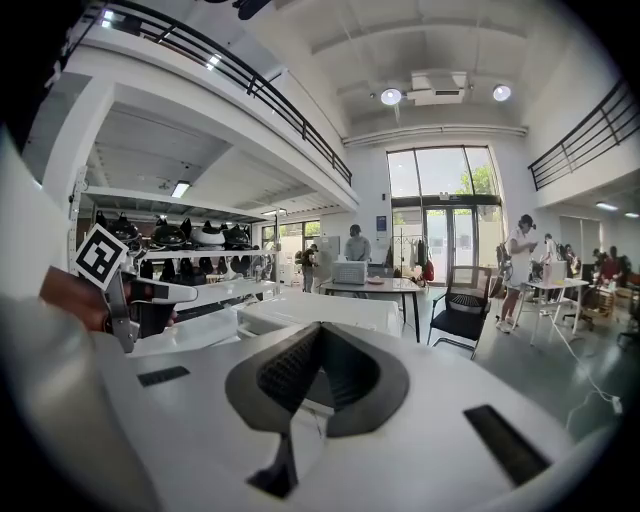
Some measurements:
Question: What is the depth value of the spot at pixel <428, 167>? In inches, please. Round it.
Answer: I'd estimate 154 inches.

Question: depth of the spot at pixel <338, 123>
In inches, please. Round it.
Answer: I'd say 164 inches.

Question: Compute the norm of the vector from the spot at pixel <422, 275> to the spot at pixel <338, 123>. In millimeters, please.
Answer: Straight line: 5496 millimeters.

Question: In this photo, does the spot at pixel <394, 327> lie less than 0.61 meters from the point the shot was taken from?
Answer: Yes.

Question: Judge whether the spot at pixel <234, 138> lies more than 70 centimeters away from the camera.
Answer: Yes.

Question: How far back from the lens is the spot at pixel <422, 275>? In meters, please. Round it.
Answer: It's about 3.84 meters away.

